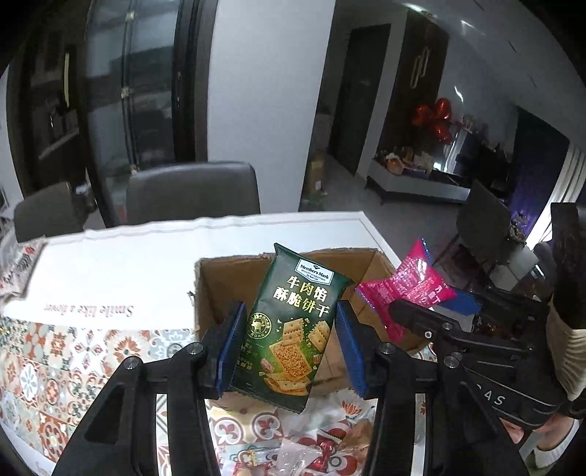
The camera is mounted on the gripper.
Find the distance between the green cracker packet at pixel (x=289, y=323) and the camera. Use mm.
About 107 mm.
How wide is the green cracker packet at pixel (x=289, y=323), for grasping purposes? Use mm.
About 41 mm.
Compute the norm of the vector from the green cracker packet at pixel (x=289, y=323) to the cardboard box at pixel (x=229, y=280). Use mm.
About 169 mm.
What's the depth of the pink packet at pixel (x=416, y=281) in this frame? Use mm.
About 140 mm.
